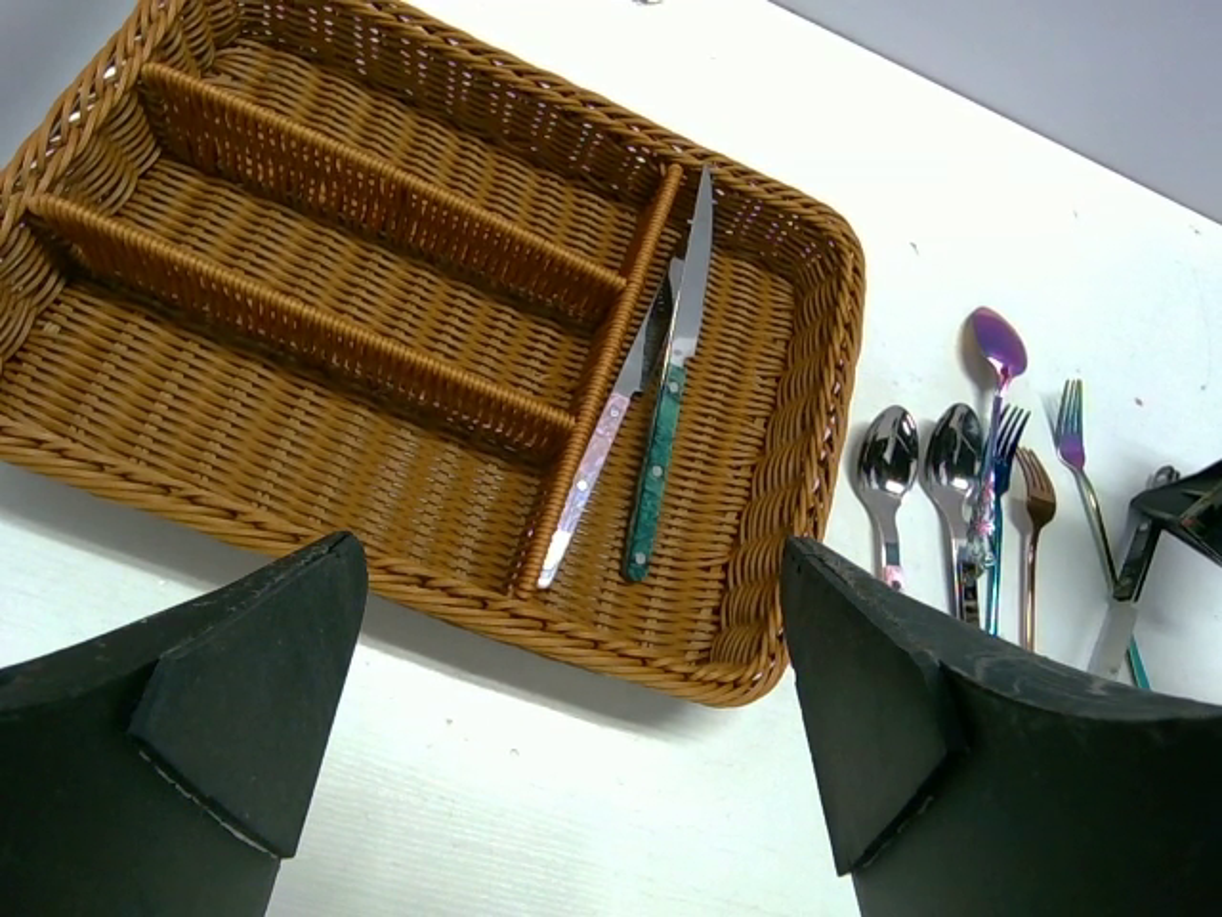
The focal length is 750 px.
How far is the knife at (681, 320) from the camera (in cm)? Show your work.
Actual span ≈ 23.0 cm
Endpoints: (640, 579), (706, 167)
Apparent span = √((706 - 640)² + (579 - 167)²) = 417 px
Distance = focal length × actual span / apparent span = 750 × 23.0 / 417 = 41.4 cm
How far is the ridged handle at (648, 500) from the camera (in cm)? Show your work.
Actual span ≈ 11.5 cm
Endpoints: (632, 581), (675, 368)
Apparent span = √((675 - 632)² + (581 - 368)²) = 217 px
Distance = focal length × actual span / apparent span = 750 × 11.5 / 217 = 39.7 cm
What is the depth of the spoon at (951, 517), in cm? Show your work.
Actual span ≈ 11.1 cm
Endpoints: (950, 583), (955, 403)
Apparent span = √((955 - 950)² + (583 - 403)²) = 180 px
Distance = focal length × actual span / apparent span = 750 × 11.1 / 180 = 46.2 cm
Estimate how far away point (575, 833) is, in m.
0.35
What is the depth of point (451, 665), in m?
0.36
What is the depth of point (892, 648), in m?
0.09
